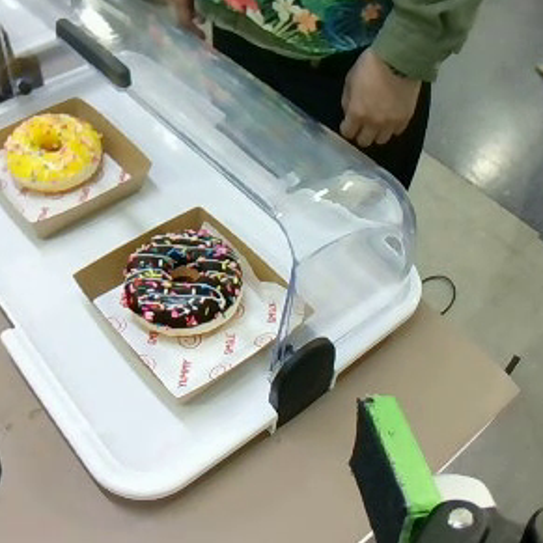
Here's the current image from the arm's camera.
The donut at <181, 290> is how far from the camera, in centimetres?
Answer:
50.7cm
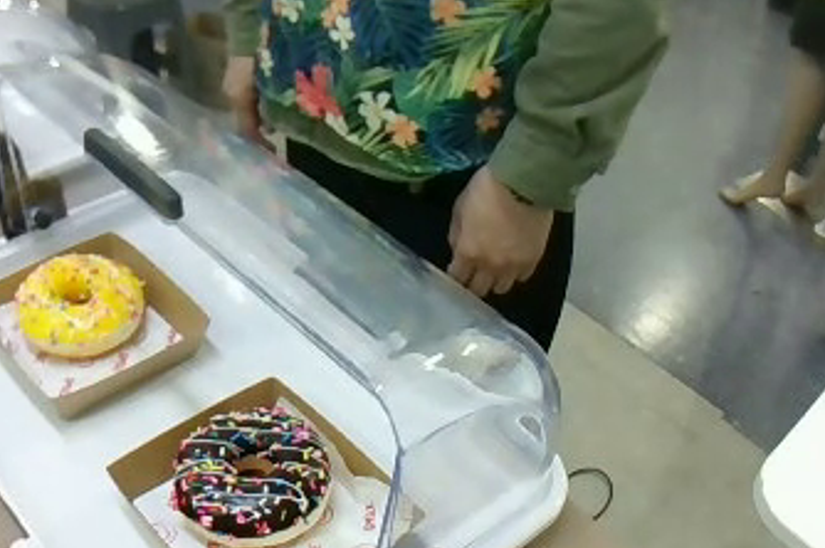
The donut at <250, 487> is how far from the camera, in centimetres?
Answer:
50.7cm
